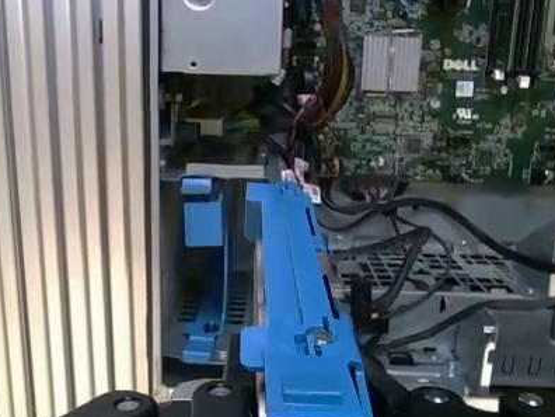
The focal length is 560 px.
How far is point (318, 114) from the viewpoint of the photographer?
0.387m

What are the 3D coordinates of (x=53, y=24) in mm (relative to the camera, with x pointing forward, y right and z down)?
(454, -189, -156)

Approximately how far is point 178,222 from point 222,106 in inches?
3.44

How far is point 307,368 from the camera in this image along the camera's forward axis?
0.117 m

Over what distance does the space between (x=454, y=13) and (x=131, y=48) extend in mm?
262

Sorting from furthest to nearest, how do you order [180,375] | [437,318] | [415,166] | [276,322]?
[415,166] > [437,318] > [180,375] > [276,322]

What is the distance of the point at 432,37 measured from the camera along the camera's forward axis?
1.428ft

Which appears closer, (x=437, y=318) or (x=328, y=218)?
(x=437, y=318)

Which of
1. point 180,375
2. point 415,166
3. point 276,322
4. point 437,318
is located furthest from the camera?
point 415,166

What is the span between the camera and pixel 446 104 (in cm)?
44.9

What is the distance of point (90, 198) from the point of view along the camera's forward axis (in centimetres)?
49.2

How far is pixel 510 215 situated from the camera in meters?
0.484

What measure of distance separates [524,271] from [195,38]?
301mm

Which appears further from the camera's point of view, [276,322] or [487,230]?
[487,230]

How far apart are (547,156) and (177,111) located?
1.012ft

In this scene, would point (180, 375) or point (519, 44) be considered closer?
point (180, 375)

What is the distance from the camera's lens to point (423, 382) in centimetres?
36.6

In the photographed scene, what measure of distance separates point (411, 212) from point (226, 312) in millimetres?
191

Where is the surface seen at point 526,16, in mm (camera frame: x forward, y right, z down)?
(426, 190, -147)

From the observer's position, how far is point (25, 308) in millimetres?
523

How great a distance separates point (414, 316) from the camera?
16.00 inches

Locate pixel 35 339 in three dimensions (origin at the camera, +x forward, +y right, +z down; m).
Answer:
(0.525, -0.232, 0.125)

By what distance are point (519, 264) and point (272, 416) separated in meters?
0.386
